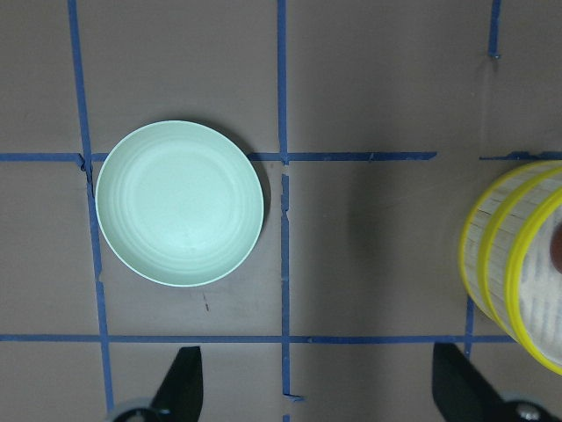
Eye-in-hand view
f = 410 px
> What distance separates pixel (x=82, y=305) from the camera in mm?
538 millimetres.
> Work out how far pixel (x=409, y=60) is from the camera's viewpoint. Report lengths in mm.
480 millimetres.
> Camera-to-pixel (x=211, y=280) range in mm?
503 millimetres.
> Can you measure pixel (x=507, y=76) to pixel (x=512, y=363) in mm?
371 millimetres.
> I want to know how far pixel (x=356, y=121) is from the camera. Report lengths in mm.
493 millimetres.
